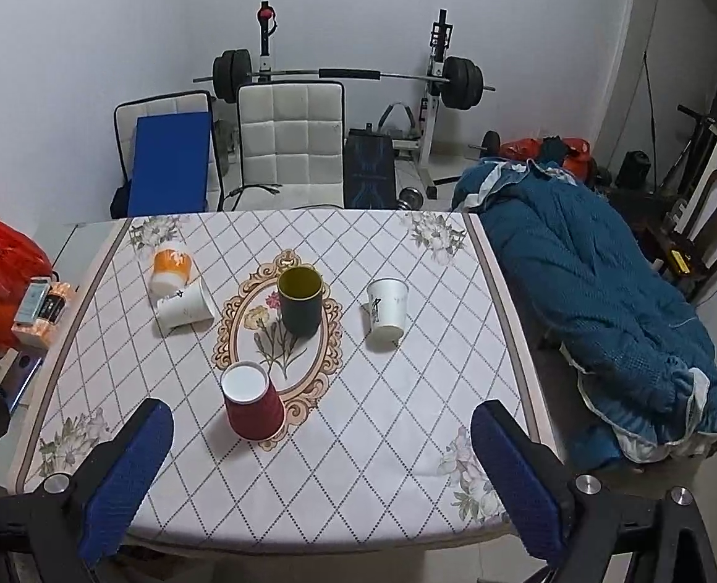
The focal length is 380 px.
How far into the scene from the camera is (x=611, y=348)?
1005 mm

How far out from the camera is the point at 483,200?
171.4 cm

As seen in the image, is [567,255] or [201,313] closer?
[201,313]

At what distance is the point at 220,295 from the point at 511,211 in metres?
1.39

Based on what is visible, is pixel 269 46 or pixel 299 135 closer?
pixel 299 135

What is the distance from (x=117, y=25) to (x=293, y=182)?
0.99 m

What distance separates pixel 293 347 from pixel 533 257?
1155mm

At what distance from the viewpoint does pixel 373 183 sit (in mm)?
1916

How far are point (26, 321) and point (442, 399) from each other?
74.5 centimetres

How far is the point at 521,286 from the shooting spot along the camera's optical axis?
142.5 centimetres

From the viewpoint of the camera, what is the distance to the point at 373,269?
736 millimetres

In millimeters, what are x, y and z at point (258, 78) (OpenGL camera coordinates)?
(-526, 1184, -1825)

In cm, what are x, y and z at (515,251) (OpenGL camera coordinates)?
(65.3, 16.3, -148.4)

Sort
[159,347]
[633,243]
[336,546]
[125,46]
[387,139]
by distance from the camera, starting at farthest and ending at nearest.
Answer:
[387,139] > [633,243] > [125,46] > [159,347] > [336,546]

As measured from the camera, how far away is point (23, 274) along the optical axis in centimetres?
54.3

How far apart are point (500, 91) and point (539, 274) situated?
5.302ft

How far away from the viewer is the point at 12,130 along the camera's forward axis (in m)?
0.59

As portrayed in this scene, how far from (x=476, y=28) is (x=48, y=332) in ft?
8.48

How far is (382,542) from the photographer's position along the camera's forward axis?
0.41 m

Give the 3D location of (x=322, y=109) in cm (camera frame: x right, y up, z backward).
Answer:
(-11.7, 66.0, -126.4)

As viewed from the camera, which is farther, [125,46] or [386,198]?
[386,198]

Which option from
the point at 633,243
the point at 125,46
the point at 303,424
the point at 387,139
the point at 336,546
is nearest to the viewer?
the point at 336,546

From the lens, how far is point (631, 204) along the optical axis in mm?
2385
